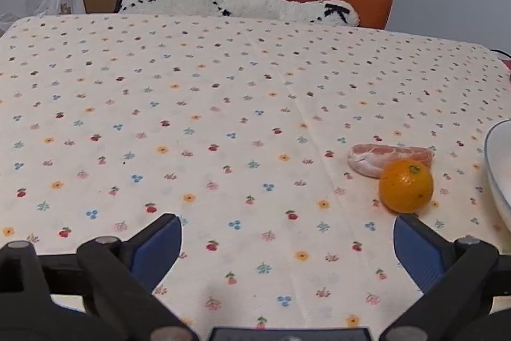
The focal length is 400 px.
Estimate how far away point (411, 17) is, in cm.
163.8
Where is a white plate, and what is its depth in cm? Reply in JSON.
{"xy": [510, 140], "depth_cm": 33.2}
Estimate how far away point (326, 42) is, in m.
0.493
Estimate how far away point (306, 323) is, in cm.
19.3
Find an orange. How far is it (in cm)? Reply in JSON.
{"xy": [405, 186], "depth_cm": 25.8}
